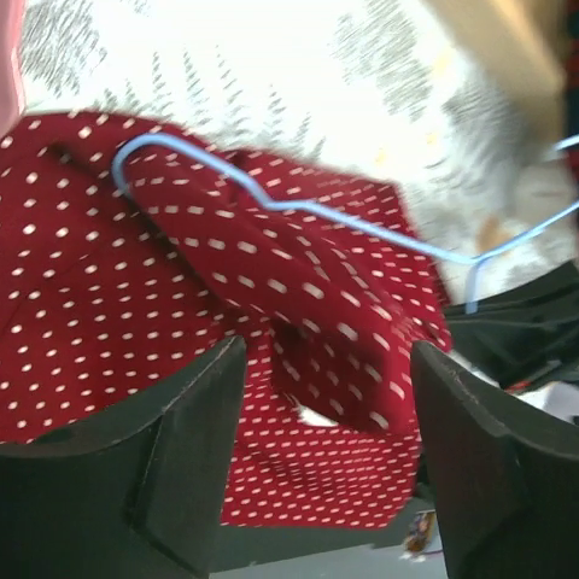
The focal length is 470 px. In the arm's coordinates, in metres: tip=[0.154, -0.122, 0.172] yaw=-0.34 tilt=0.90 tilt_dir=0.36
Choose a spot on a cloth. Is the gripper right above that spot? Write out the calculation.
Cloth: pixel (92, 292)
Going straight down, the gripper lands at: (132, 256)
Gap right in the picture ≈ -0.023 m
Gap up in the picture ≈ -0.017 m
Picture right, in the arm's axes = (cos(yaw), sin(yaw)) = (cos(-0.34), sin(-0.34)) = (0.943, -0.333)
Picture up, in the arm's axes = (-sin(yaw), cos(yaw)) = (0.333, 0.943)
Move = gap right × picture right + gap up × picture up = -0.023 × (0.943, -0.333) + (-0.017) × (0.333, 0.943) = (-0.027, -0.008) m
Goal = tip + move = (0.154, -0.122) + (-0.027, -0.008) = (0.127, -0.130) m
Distance to move = √((-0.027)² + (-0.008)²) = 0.028 m
Lined up (within 0.02 m)? 0.028 ≥ 0.02, so no
